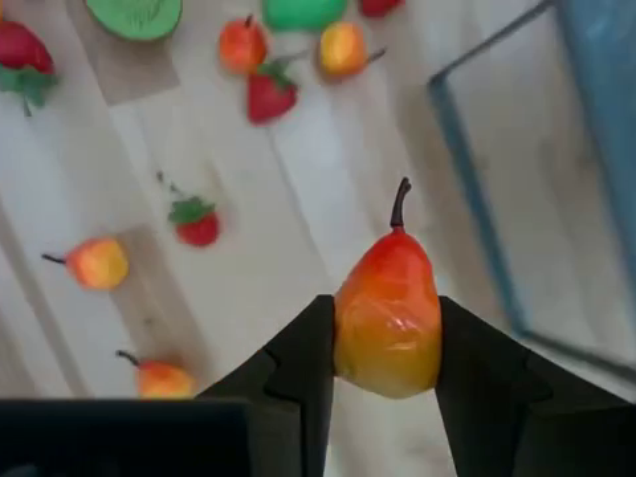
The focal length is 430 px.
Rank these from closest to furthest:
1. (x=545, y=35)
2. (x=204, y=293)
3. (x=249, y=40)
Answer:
1. (x=249, y=40)
2. (x=204, y=293)
3. (x=545, y=35)

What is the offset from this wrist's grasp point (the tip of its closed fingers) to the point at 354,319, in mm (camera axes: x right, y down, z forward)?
(-9, -1, -16)

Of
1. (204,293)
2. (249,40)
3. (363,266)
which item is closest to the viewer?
(363,266)

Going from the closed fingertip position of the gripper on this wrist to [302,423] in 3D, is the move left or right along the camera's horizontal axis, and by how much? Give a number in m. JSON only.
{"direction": "left", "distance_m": 0.019}

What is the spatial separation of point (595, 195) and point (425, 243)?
0.521ft

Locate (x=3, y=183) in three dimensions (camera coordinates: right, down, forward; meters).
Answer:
(-0.186, -0.033, 0.264)

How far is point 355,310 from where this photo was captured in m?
0.094

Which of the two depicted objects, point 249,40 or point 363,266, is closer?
point 363,266

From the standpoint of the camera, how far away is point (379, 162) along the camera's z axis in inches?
12.17

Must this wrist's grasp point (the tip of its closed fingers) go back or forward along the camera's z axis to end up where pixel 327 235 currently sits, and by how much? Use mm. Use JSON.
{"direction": "forward", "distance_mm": 197}

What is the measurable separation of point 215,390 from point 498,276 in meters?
0.315

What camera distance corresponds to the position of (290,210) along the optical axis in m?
0.299

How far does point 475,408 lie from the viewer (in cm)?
7.1

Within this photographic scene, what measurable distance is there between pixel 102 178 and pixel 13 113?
2.35 inches

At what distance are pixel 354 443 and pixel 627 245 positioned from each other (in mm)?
227

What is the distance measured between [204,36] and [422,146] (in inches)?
6.53

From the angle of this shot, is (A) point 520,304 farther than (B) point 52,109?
Yes

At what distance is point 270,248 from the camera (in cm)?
29.8

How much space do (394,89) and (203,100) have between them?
13.3 cm

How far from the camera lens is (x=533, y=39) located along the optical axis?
0.327 metres

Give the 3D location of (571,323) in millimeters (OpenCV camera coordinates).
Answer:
(215, 73, 351)

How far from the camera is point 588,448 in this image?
4.3cm

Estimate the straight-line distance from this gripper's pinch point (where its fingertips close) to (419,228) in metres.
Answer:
0.220

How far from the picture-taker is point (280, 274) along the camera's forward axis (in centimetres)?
30.0

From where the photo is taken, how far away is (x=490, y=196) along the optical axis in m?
0.329

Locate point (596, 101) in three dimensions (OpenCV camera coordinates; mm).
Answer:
(126, -62, 186)

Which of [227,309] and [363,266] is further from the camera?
[227,309]
